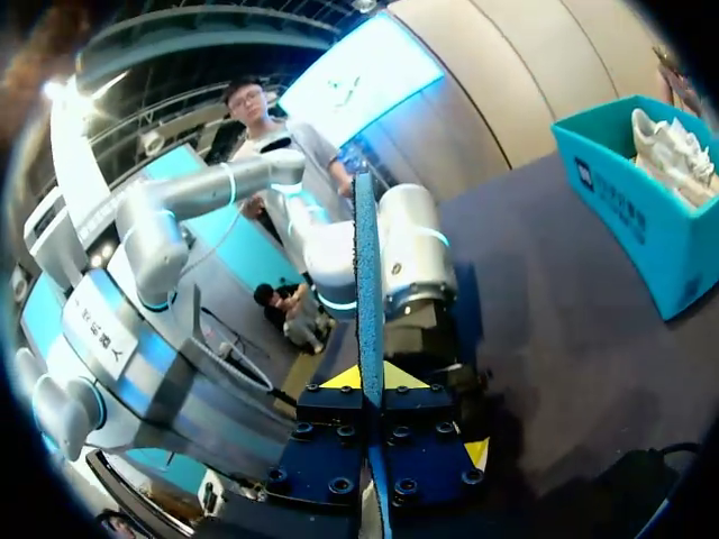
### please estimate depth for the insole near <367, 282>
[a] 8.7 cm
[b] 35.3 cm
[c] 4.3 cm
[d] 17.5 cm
a

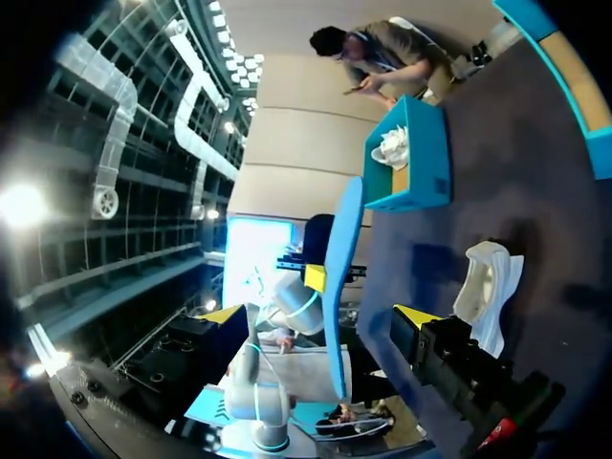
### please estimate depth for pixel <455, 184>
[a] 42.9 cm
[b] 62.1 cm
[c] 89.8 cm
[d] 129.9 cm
a

